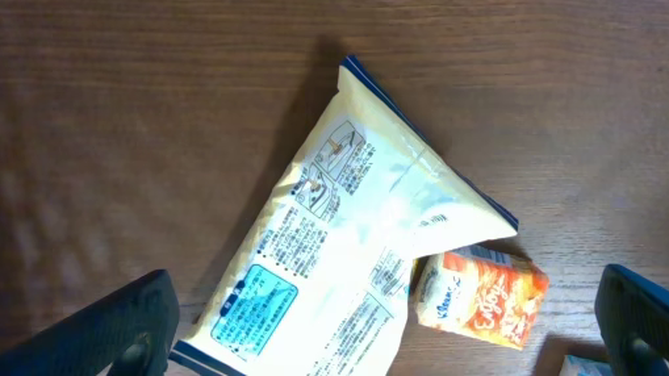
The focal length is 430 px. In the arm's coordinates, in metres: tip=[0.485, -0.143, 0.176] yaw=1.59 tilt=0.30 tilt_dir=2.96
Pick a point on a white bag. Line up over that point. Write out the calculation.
White bag: pixel (369, 207)
Spot straight below the gripper: (372, 163)
Offset right in the picture ≈ -0.001 m
Offset up in the picture ≈ -0.023 m
Picture right, in the arm's axes = (cos(yaw), sin(yaw)) = (cos(1.59), sin(1.59)) = (-0.019, 1.000)
Picture up, in the arm's axes = (-sin(yaw), cos(yaw)) = (-1.000, -0.019)
Move = offset right × picture right + offset up × picture up = -0.001 × (-0.019, 1.000) + (-0.023) × (-1.000, -0.019) = (0.023, -0.001) m
New position = tip + move = (0.485, -0.143) + (0.023, -0.001) = (0.508, -0.144) m
Distance to move = √(0.023² + (-0.001)²) = 0.023 m
Lined up already (within 0.02 m)? 0.023 ≥ 0.02, so no
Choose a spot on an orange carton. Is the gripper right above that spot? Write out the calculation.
Orange carton: pixel (481, 289)
Spot straight below the gripper: (372, 163)
Offset right in the picture ≈ 0.069 m
Offset up in the picture ≈ -0.086 m
Picture right, in the arm's axes = (cos(yaw), sin(yaw)) = (cos(1.59), sin(1.59)) = (-0.019, 1.000)
Picture up, in the arm's axes = (-sin(yaw), cos(yaw)) = (-1.000, -0.019)
Move = offset right × picture right + offset up × picture up = 0.069 × (-0.019, 1.000) + (-0.086) × (-1.000, -0.019) = (0.085, 0.071) m
New position = tip + move = (0.485, -0.143) + (0.085, 0.071) = (0.570, -0.072) m
Distance to move = √(0.085² + 0.071²) = 0.111 m
Lined up (within 0.02 m)? 0.111 ≥ 0.02, so no
